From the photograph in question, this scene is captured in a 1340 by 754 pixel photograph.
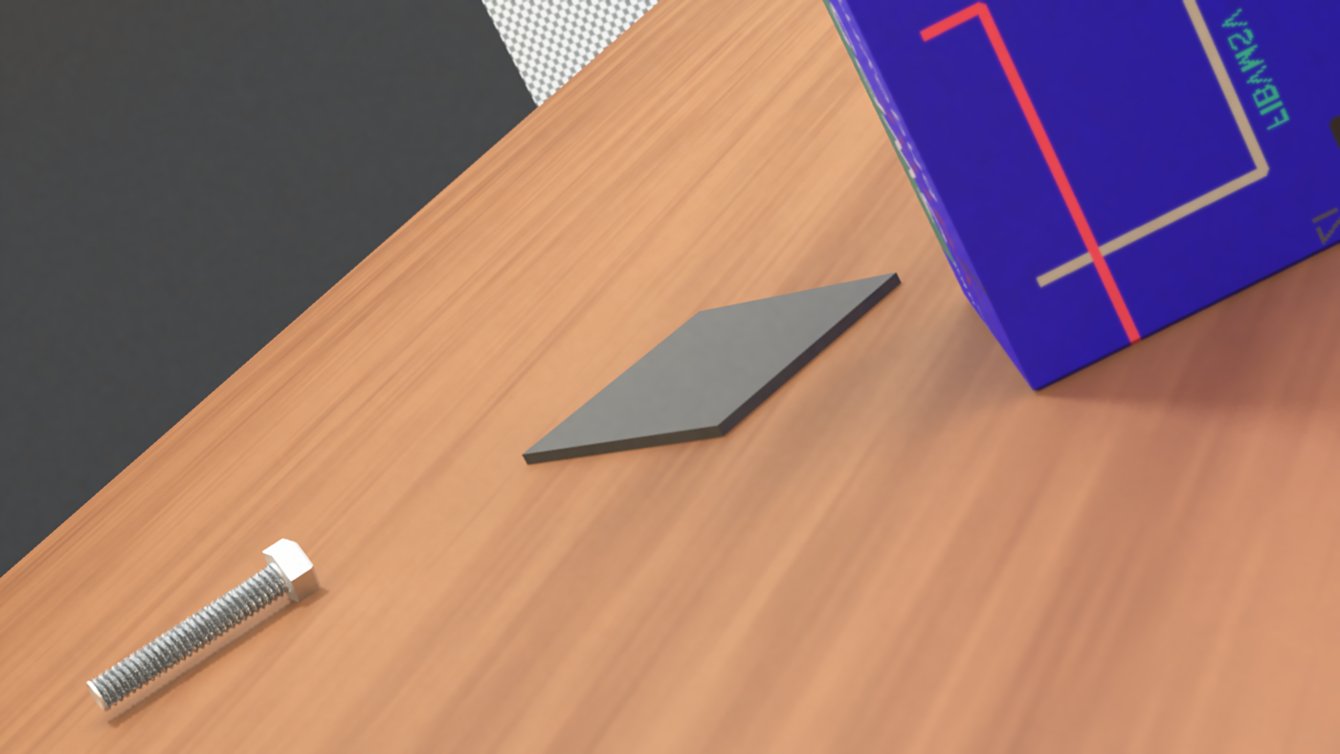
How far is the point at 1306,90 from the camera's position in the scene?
0.353 meters

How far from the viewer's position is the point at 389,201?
42.54 inches

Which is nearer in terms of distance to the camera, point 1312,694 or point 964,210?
point 1312,694

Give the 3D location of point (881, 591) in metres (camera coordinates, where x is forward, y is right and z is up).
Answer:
(0.325, 0.026, -0.026)

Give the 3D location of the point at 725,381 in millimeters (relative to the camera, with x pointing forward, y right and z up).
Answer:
(430, 9, -1)

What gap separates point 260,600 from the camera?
1.431ft

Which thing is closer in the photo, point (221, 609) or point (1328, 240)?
point (1328, 240)

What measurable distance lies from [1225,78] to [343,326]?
0.318 metres

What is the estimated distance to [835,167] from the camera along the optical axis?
1.770 feet

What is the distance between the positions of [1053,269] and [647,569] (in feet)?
0.232

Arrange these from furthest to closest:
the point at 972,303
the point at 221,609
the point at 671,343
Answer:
1. the point at 671,343
2. the point at 221,609
3. the point at 972,303

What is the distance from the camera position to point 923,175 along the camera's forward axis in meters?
0.368

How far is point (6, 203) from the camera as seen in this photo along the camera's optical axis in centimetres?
89.5

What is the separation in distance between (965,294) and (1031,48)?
2.79 inches

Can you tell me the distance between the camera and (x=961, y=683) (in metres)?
0.290

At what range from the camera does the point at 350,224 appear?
1054 mm

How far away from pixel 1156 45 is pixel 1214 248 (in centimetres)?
2.9
